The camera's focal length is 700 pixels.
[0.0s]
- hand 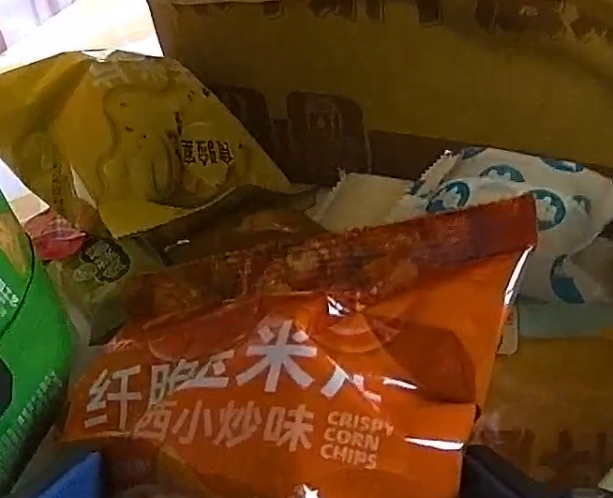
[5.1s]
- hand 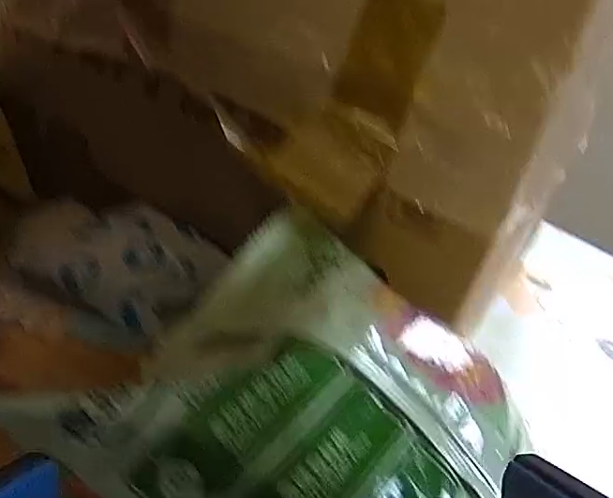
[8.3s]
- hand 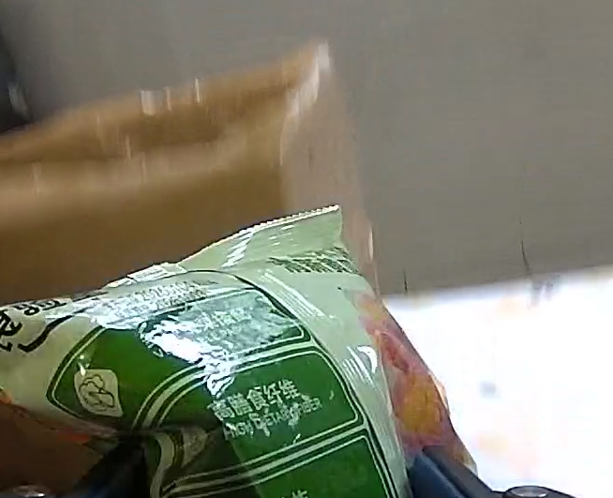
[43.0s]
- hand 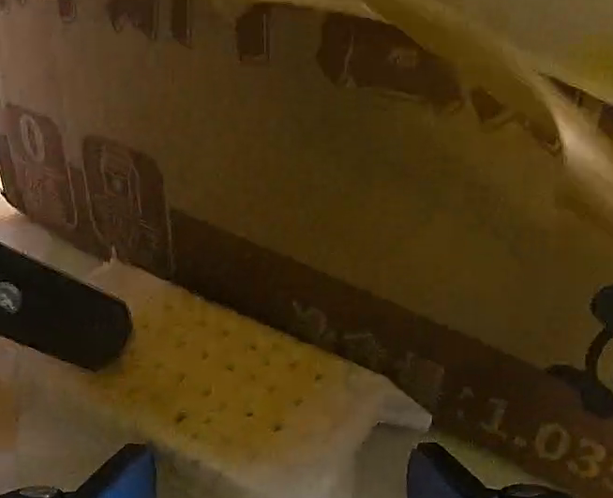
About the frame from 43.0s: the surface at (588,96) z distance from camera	0.11 metres
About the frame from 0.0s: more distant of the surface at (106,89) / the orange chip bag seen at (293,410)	the surface at (106,89)
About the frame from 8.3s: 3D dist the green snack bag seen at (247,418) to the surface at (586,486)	0.32 metres
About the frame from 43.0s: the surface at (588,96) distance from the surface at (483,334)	0.06 metres
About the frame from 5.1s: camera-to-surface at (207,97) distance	0.29 metres
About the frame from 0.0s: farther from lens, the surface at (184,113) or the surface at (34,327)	the surface at (184,113)
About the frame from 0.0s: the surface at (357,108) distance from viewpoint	0.29 metres
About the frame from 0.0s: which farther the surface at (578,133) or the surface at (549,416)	the surface at (578,133)
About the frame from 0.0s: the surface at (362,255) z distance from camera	0.18 metres
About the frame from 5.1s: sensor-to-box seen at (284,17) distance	0.26 metres
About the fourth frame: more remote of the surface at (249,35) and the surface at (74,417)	the surface at (74,417)
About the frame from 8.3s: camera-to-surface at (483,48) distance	1.47 metres
